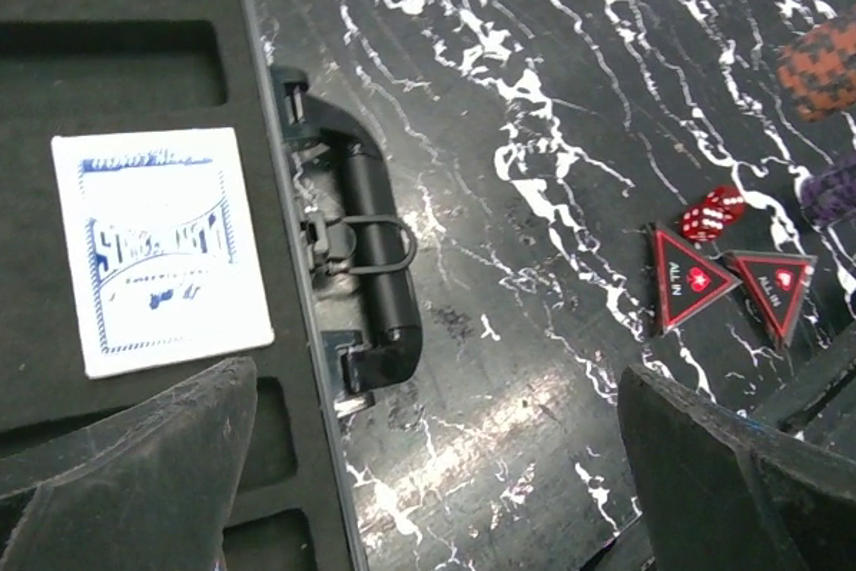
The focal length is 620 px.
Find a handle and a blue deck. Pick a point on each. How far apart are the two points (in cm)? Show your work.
Handle: pixel (371, 256), depth ≈ 29.7 cm
Blue deck: pixel (159, 251), depth ≈ 23.3 cm
Gap in the image plane ≈ 7.3 cm
Depth gap = 29.7 - 23.3 = 6.4 cm
Distance = √(gap in the image plane² + depth gap²) = √(7.3² + 6.4²) = 9.7 cm
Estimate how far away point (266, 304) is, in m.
0.245
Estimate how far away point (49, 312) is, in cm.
22.1
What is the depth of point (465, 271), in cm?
33.6
